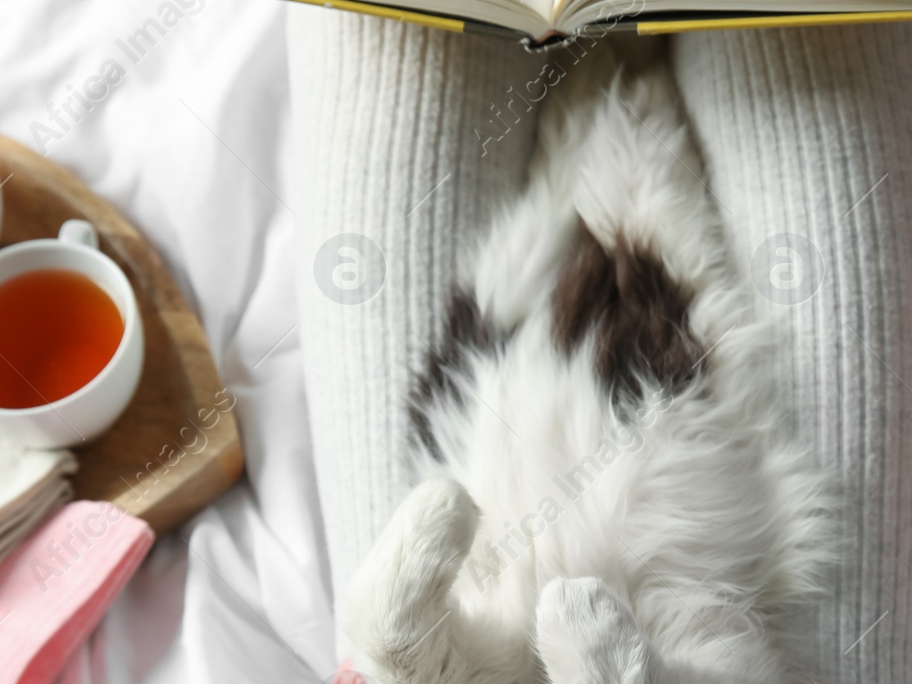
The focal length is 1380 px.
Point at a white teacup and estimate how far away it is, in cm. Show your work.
Location: (74, 405)
Opposite edges: (29, 243), (62, 446)
Apparent size = √((62 − 29)² + (446 − 243)²) = 206 px
Real size ≈ 9.1 cm
Depth = focal length × real size / apparent size = 1380 × 9.1 / 206 = 61.0 cm
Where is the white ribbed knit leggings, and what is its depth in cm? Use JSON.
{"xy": [746, 117], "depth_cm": 60.7}
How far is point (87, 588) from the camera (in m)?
0.601
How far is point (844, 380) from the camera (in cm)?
58.2
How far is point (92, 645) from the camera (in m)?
0.618
